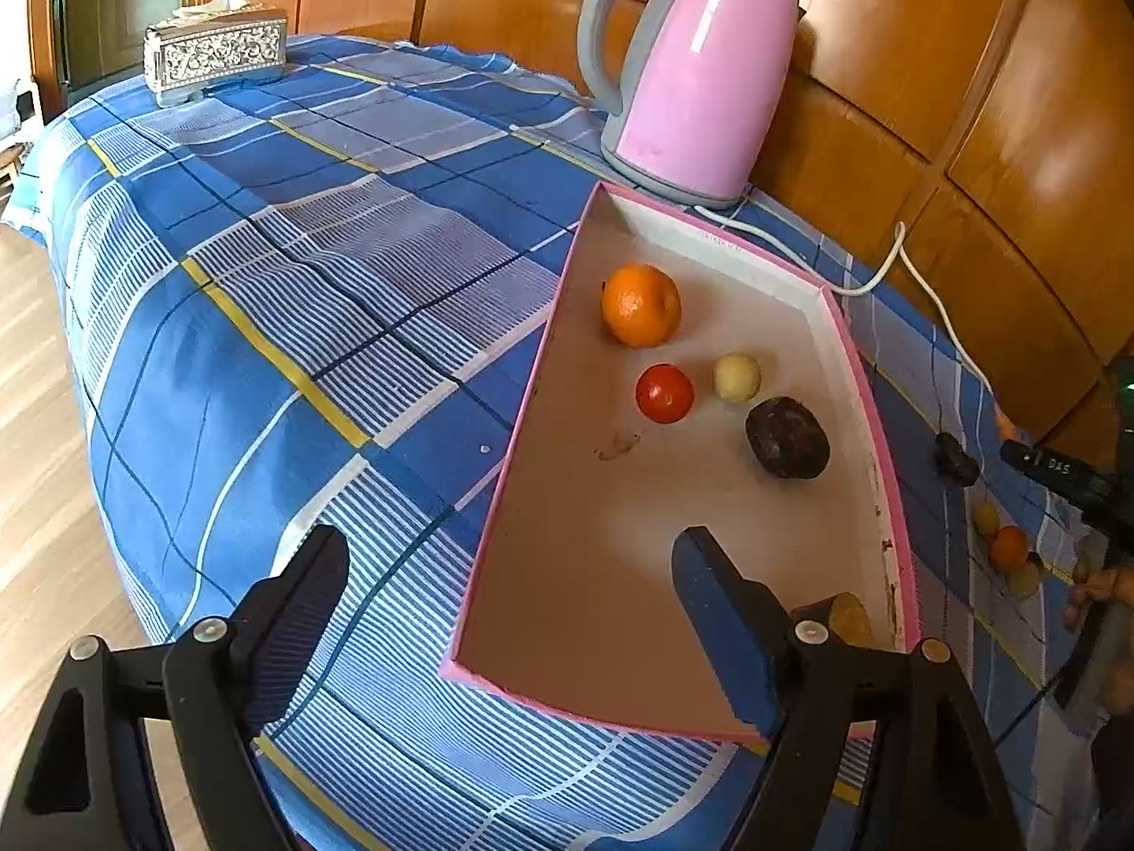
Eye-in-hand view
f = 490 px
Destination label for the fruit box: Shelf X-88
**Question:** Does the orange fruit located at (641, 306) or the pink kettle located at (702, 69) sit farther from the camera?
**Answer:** the pink kettle

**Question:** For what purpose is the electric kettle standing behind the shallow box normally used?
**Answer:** Boiling water

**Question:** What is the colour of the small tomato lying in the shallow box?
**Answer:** Red

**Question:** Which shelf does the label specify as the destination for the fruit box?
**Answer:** The label specifies shelf X-88.

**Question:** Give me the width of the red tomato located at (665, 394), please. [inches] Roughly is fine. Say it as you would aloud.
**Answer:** one inch

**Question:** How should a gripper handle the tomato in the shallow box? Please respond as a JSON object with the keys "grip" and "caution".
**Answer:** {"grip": "gentle, from both sides", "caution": "avoid squeezing, as the skin may split"}

